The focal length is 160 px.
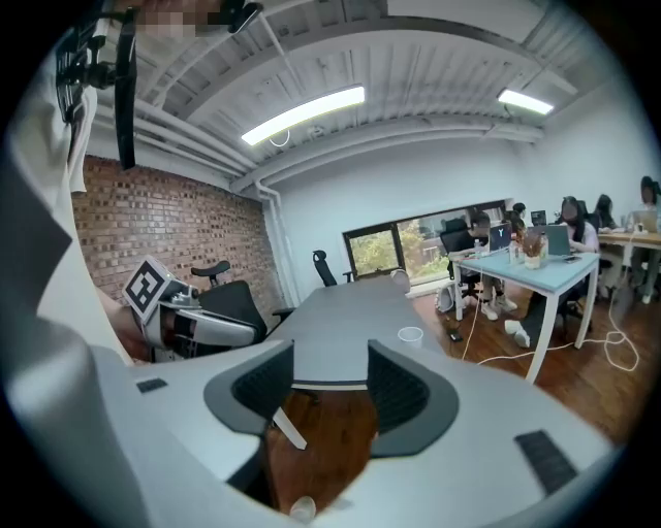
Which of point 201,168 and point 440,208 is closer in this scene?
point 201,168

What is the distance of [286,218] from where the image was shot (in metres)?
2.619

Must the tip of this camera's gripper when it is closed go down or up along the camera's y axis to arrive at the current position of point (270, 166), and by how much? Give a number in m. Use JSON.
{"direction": "up", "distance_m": 1.359}

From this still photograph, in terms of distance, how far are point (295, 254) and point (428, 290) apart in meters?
2.322

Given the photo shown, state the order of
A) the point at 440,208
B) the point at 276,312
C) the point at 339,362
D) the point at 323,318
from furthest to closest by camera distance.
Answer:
the point at 440,208
the point at 276,312
the point at 323,318
the point at 339,362

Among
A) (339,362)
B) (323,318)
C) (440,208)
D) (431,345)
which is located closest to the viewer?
(431,345)

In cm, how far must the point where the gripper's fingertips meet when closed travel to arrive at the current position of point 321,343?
61.2

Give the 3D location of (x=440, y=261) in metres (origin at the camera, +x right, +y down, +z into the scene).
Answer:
(1.958, -0.006, 2.497)

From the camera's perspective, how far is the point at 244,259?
2023 mm

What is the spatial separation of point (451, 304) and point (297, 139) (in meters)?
3.180

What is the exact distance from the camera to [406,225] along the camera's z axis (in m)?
2.495

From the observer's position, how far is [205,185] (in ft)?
4.879

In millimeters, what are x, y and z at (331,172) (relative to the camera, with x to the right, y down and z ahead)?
(-22, -1490, 2396)

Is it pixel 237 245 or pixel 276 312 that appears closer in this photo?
pixel 276 312

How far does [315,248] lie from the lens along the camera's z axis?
2.628 meters

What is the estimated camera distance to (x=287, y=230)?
2.646m

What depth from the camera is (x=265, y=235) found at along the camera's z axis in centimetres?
265.2

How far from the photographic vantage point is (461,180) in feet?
6.885

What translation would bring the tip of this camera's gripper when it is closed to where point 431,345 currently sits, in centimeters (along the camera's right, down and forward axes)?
(33.3, 22.6, 32.1)

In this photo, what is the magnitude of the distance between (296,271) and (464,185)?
3.382 meters

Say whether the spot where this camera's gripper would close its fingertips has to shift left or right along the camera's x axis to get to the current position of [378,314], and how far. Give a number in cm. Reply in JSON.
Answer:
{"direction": "right", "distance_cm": 24.8}

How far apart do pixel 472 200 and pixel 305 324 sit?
10.764 ft

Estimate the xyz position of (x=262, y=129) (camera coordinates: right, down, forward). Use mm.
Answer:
(-614, -1173, 1065)

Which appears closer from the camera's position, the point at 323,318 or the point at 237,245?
the point at 323,318

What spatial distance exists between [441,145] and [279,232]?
3259 mm

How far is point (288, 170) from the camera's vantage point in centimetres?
202.3

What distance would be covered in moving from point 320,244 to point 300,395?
2.096m
